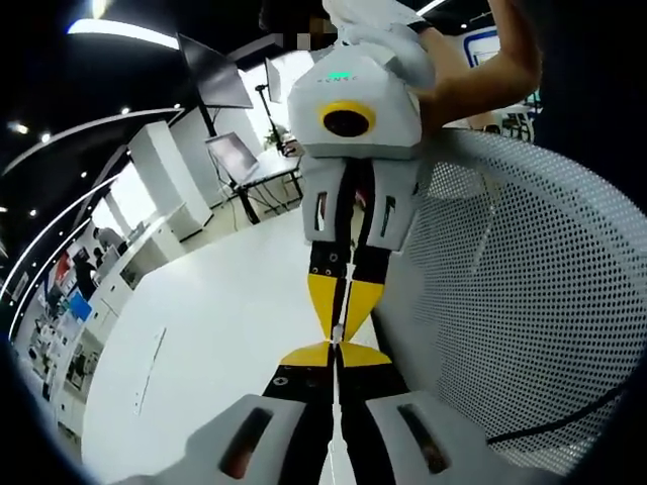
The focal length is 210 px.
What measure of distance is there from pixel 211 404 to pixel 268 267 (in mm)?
367

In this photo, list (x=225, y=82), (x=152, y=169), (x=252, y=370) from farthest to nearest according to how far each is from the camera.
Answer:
1. (x=152, y=169)
2. (x=225, y=82)
3. (x=252, y=370)

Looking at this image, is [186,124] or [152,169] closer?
[152,169]

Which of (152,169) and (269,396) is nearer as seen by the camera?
(269,396)

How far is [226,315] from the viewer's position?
1.438 feet

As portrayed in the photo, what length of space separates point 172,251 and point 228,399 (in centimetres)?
340.9

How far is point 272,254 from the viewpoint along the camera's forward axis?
58.5 cm

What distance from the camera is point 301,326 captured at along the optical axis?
358mm

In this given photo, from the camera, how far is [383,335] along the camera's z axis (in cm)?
30.4

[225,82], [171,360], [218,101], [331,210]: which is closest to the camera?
[331,210]

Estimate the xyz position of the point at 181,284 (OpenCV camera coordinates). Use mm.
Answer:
(-547, 151, 645)

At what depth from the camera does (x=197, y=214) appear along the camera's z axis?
386.2 centimetres

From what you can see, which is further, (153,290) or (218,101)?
(153,290)

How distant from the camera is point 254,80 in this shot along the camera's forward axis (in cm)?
323.5

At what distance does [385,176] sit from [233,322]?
43.9cm

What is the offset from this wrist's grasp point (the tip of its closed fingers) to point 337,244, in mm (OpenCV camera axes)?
(7, -50, 15)

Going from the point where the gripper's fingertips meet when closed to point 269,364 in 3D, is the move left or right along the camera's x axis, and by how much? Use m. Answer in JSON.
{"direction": "left", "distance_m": 0.099}

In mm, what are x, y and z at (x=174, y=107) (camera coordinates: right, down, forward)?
(-3366, -2943, 3013)

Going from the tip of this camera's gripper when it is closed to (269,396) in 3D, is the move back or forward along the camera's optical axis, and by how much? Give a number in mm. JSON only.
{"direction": "back", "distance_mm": 64}

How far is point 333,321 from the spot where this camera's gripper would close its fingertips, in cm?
1.9

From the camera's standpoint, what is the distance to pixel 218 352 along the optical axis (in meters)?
0.357

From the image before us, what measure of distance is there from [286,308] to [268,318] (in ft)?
0.142

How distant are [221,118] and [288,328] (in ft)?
15.292

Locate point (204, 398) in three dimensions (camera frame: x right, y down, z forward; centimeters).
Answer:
(-23.2, 28.8, 26.8)

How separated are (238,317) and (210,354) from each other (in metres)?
0.107

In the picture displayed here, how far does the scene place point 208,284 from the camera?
22.71 inches

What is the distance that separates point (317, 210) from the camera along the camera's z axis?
13.6 centimetres
